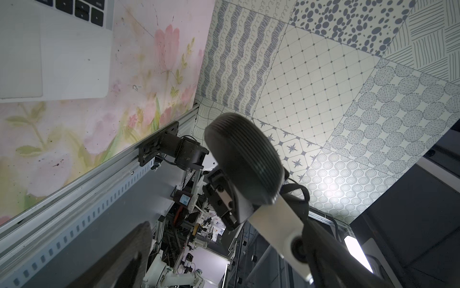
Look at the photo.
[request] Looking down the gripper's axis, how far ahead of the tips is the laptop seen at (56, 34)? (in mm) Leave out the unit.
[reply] 147
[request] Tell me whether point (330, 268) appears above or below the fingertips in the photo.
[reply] Below.
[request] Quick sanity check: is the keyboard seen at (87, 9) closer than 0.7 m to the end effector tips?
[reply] Yes.
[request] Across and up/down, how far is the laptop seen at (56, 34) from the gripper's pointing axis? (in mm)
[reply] left: 189; up: 105
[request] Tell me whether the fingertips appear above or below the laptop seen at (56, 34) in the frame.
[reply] Below.
